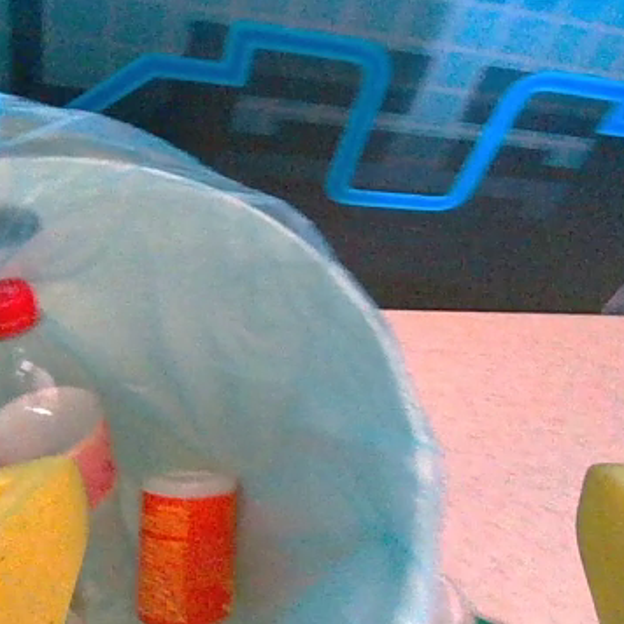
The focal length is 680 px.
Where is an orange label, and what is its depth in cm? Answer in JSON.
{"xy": [186, 560], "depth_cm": 39.0}
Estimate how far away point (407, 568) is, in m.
0.227
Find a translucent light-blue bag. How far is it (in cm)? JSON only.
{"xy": [241, 349], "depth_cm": 36.7}
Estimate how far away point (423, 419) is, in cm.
26.9
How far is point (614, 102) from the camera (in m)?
0.551
